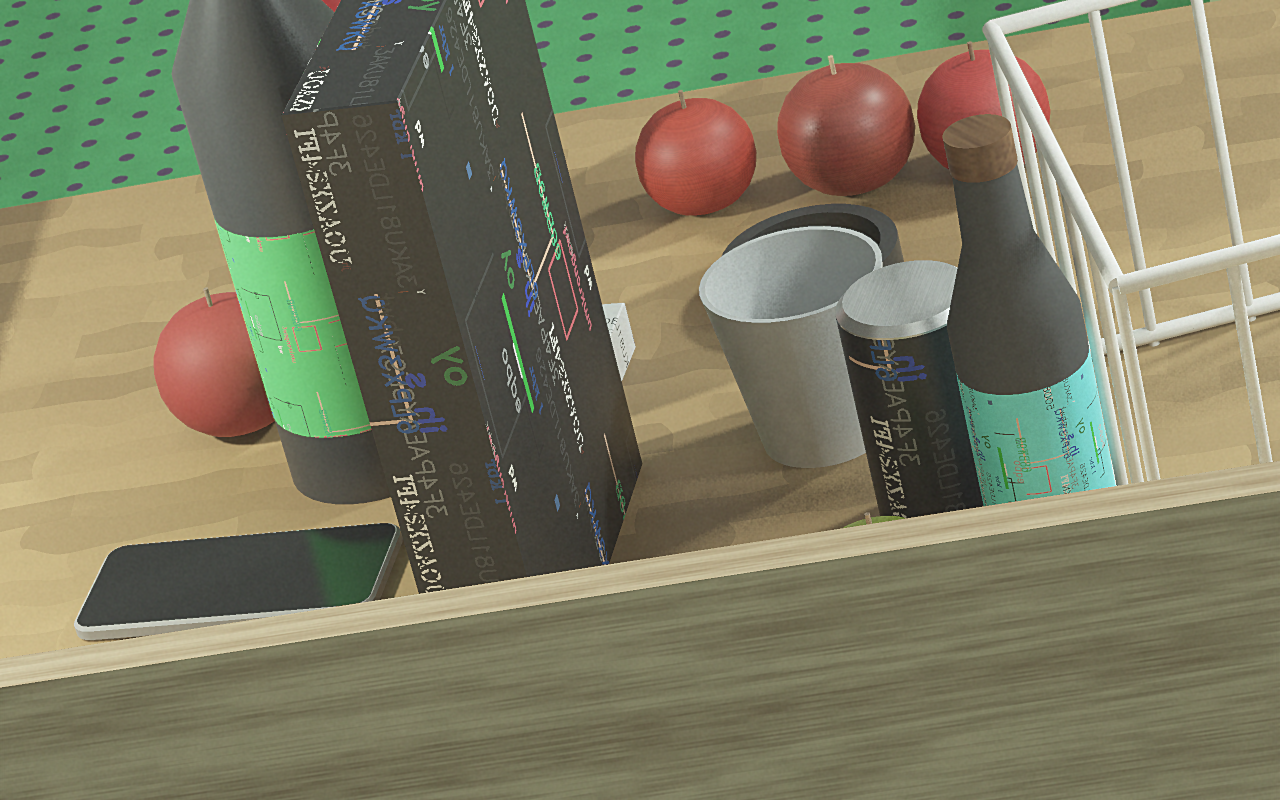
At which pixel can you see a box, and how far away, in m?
(465, 288), 1.961 m

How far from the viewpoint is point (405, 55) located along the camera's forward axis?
1.929 m

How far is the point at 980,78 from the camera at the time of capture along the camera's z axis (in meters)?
2.357

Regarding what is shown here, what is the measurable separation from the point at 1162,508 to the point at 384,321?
1.510ft

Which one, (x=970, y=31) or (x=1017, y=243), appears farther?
(x=970, y=31)

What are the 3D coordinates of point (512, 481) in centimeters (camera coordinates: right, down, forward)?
(-5.7, 3.6, 200.4)

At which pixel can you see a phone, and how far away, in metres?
(235, 579), 2.190 metres

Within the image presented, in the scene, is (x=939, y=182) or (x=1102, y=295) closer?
(x=1102, y=295)

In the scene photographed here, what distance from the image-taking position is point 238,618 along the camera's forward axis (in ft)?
7.090

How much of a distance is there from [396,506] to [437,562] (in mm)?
33

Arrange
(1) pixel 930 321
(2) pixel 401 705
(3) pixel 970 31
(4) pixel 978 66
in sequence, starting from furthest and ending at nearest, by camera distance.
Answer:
(3) pixel 970 31, (4) pixel 978 66, (1) pixel 930 321, (2) pixel 401 705

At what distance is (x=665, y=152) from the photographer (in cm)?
239.3

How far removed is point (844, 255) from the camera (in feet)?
7.183

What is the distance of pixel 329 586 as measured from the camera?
216.6 centimetres

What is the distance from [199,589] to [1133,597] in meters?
0.684

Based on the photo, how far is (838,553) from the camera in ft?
5.351

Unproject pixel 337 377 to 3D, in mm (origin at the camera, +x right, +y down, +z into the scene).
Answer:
(-148, -11, 2206)

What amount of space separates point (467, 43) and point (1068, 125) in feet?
1.735

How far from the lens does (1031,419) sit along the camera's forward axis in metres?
1.978
